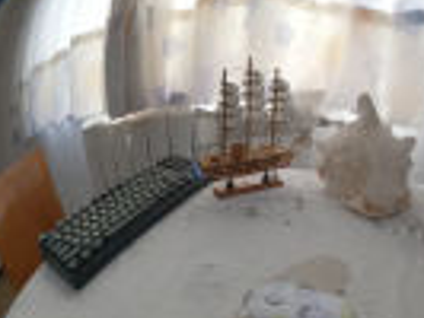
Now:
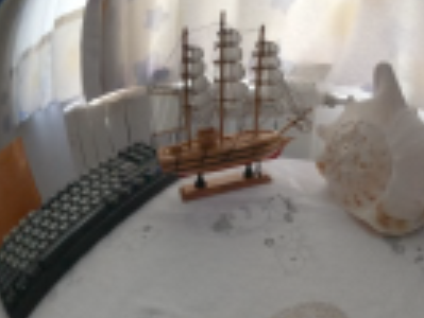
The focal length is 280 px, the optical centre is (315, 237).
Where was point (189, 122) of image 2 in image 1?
[226, 138]
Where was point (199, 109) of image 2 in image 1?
[234, 129]
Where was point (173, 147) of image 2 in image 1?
[212, 157]
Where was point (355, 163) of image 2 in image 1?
[346, 168]
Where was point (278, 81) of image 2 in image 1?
[289, 109]
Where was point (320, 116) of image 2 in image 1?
[317, 134]
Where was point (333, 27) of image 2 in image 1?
[324, 59]
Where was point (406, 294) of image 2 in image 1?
[385, 252]
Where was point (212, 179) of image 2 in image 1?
[239, 182]
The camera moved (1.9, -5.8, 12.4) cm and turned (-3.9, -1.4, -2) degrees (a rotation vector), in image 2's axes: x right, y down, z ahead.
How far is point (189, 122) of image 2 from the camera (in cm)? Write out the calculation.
In image 1: (226, 138)
Lens distortion: too large to triangulate
Depth by eye ≈ 28.4 cm
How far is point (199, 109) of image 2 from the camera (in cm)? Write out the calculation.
In image 1: (234, 129)
Lens distortion: too large to triangulate
Depth by eye ≈ 27.9 cm
